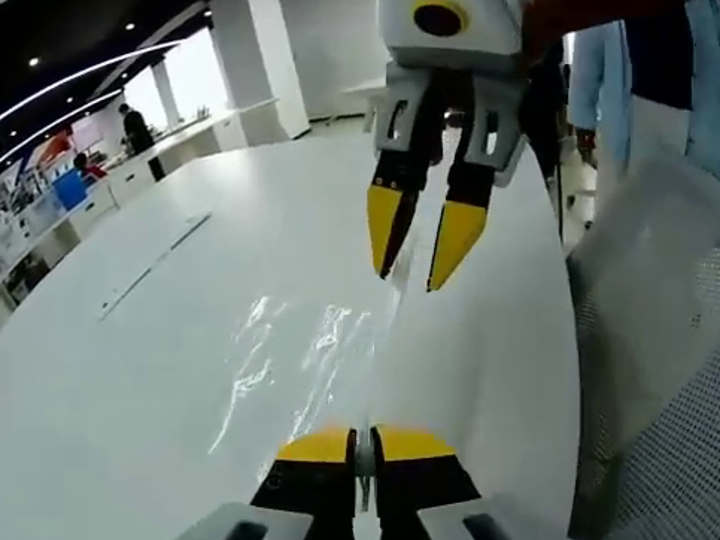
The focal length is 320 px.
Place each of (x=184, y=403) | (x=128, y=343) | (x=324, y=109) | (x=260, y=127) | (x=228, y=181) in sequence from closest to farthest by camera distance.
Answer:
1. (x=184, y=403)
2. (x=128, y=343)
3. (x=228, y=181)
4. (x=260, y=127)
5. (x=324, y=109)

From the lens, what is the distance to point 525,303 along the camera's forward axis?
0.26 m

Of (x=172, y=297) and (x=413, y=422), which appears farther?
(x=172, y=297)

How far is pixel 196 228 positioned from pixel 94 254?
37.4 centimetres

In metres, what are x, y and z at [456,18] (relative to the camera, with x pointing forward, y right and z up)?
(0.111, 0.046, 0.121)

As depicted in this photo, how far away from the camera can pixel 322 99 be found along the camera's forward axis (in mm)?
4292

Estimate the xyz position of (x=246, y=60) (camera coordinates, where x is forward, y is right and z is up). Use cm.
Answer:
(352.7, -158.0, 296.0)

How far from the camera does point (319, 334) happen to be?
27.4cm

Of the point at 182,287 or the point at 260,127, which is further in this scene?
the point at 260,127

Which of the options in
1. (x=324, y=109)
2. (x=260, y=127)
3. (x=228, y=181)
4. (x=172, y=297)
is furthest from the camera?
(x=324, y=109)

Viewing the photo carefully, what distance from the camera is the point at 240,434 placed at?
0.666 ft

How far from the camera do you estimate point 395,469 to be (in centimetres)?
7.6

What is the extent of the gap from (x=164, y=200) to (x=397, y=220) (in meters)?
0.82

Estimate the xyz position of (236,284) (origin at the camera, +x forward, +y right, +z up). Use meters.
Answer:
(0.359, -0.148, -0.016)

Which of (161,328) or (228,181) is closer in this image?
(161,328)

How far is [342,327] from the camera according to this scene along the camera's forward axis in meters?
0.28

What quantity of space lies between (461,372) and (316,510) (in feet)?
0.60

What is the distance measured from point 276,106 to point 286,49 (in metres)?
0.97

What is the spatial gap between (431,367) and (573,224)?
1959 mm

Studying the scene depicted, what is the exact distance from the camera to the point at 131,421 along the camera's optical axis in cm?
21.6

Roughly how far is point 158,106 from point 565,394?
699.2cm

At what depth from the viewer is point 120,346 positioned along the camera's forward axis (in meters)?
0.30

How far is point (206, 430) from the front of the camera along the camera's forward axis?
0.683 ft
